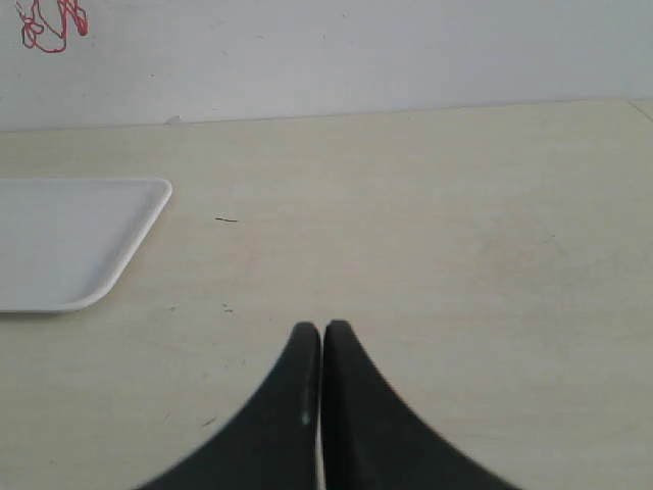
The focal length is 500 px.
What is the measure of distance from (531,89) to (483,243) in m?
0.306

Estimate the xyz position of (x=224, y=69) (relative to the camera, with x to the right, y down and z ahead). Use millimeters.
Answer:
(-123, -190, 621)

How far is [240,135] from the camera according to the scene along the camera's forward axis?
24.33 inches

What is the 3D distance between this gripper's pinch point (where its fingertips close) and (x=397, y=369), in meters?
0.209

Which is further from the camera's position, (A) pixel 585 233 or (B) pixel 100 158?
(B) pixel 100 158

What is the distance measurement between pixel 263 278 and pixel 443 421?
17.5 centimetres

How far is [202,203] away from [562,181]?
345mm

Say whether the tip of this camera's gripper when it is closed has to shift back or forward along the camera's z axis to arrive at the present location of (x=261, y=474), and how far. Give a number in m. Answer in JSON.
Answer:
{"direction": "back", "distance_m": 0.058}

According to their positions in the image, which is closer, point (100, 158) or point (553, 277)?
point (553, 277)

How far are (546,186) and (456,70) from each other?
8.30 inches

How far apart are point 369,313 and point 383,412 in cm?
27.9

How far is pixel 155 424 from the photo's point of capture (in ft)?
0.977

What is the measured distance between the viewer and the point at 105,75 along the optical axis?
631mm

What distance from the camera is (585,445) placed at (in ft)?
0.873

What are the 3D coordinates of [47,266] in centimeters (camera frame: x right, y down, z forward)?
(-23.5, 3.6, 43.0)

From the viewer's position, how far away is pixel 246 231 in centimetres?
45.1

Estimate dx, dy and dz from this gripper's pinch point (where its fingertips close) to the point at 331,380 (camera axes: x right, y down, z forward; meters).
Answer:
(0.002, -0.003, -0.027)

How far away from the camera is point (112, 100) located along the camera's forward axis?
0.650 metres

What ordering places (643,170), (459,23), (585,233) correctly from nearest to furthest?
(585,233), (643,170), (459,23)

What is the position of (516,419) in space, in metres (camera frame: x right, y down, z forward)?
(0.106, 0.108, 0.282)

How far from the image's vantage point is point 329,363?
0.097 m

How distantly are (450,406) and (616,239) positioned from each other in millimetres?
215

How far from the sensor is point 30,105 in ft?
2.156

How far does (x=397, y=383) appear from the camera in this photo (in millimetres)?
307

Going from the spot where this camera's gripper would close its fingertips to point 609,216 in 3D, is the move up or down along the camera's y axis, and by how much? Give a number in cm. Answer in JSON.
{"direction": "up", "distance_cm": 3.8}

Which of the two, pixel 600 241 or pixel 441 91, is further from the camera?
pixel 441 91

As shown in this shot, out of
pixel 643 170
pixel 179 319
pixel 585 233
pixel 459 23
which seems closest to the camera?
pixel 179 319
